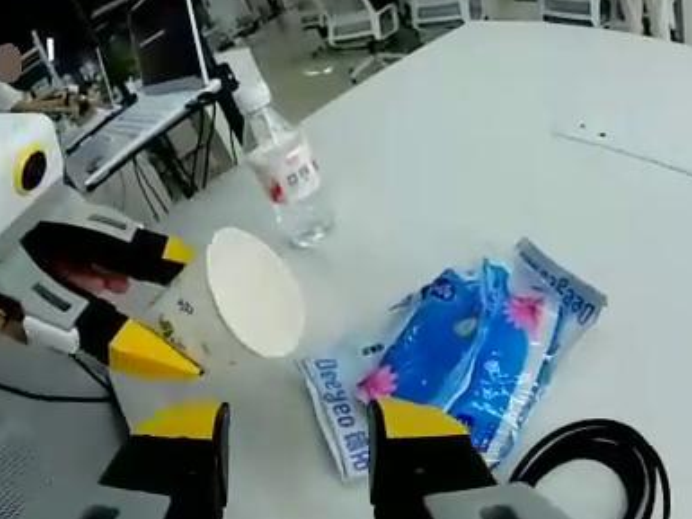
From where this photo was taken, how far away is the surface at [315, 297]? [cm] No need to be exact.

It's about 35cm away.

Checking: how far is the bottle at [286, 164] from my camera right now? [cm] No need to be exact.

The bottle at [286, 164] sits about 33cm away.

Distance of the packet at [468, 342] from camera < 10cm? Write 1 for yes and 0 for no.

0

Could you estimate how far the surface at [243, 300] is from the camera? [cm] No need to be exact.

Approximately 17cm.

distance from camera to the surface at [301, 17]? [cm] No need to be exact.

Depth: 435cm.

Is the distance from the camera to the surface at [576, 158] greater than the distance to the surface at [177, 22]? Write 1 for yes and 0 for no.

0

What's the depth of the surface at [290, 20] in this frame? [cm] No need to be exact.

I'd estimate 440cm.

